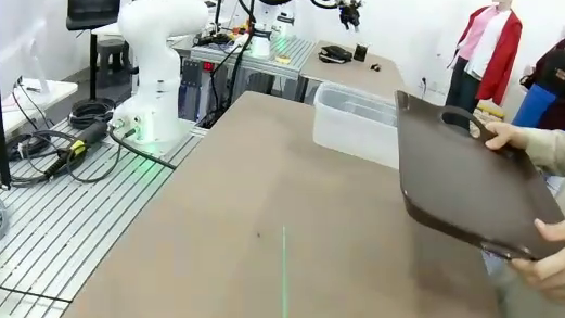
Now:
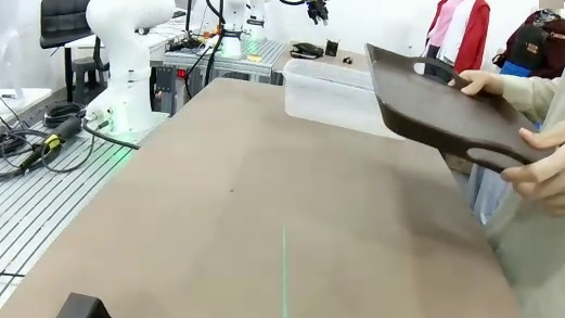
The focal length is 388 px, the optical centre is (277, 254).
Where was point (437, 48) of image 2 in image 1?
[466, 61]
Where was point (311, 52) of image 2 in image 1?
[340, 56]
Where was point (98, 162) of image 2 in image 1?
[123, 173]
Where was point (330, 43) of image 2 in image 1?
[359, 48]
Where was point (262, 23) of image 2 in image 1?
[293, 20]
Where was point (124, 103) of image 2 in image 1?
[152, 113]
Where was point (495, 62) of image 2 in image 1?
[522, 83]
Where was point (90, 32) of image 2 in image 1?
[117, 16]
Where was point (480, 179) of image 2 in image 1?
hidden
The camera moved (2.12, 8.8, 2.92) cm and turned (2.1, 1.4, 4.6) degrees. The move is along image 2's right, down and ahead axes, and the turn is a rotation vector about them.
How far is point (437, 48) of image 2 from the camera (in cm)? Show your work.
In image 1: (466, 61)
Lens distortion: too large to triangulate
Depth by eye ≈ 230.5 cm
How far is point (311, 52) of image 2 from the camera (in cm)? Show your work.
In image 1: (340, 56)
Lens distortion: too large to triangulate
Depth by eye ≈ 215.2 cm
